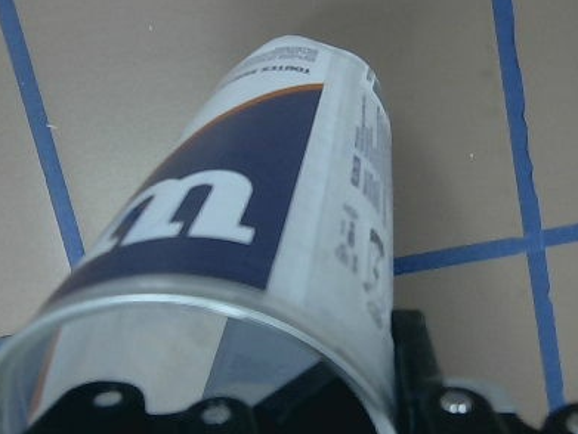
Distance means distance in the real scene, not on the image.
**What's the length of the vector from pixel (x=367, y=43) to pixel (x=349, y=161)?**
approximately 17.8 cm

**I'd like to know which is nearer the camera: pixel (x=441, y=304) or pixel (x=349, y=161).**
pixel (x=349, y=161)

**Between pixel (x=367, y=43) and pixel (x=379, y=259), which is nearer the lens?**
pixel (x=379, y=259)

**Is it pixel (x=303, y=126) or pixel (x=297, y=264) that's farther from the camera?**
pixel (x=303, y=126)

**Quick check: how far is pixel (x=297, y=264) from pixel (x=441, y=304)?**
approximately 24.6 cm

